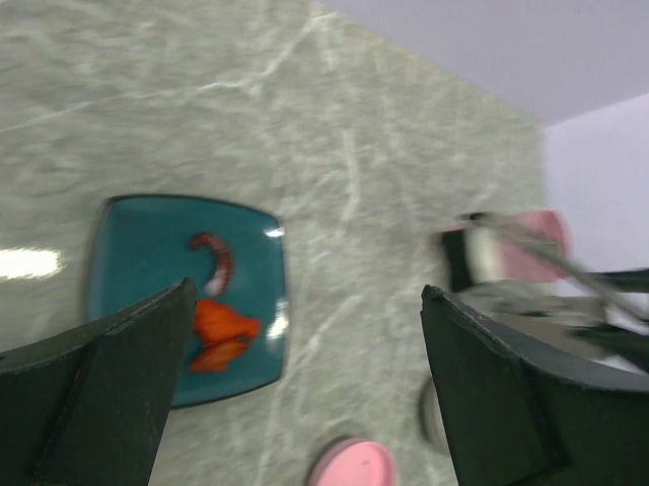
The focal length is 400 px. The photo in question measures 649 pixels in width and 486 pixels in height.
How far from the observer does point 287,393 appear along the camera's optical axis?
1.406 ft

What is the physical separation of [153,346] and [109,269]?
0.780 feet

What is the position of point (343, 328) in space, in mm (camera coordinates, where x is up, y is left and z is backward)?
(-102, -25, -490)

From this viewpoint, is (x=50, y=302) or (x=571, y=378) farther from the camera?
(x=50, y=302)

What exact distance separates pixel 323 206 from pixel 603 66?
0.644m

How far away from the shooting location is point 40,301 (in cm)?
30.0

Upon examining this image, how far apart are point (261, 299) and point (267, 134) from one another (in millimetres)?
187

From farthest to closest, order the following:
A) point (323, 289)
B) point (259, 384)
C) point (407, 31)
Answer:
point (407, 31) > point (323, 289) > point (259, 384)

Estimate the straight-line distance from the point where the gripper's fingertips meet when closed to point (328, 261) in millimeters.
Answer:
338

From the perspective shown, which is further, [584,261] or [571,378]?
[584,261]

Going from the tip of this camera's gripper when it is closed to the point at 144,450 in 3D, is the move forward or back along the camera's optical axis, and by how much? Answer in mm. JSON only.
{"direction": "back", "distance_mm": 41}

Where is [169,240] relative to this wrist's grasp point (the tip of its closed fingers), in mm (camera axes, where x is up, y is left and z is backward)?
(22, 131, -203)

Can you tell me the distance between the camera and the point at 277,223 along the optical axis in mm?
416

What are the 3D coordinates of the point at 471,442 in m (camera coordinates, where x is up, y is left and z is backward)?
(-0.050, -0.037, -0.099)

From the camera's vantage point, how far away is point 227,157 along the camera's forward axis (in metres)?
0.415

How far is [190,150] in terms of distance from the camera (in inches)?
15.35

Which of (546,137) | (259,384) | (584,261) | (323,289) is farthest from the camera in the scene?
(546,137)

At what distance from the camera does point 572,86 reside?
80.4 centimetres

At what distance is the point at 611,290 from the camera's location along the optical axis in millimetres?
282

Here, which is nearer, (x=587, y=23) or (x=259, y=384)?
(x=259, y=384)

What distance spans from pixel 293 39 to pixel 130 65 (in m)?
0.211

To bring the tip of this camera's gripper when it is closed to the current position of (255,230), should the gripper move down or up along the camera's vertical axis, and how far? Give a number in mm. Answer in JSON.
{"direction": "up", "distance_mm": 33}

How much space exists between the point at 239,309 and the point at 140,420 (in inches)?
11.23

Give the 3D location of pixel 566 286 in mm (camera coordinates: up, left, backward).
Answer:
(-97, -581, -941)

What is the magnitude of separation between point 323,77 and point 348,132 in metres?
0.077

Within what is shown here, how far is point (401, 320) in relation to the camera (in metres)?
0.560

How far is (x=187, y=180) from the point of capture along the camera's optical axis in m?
0.385
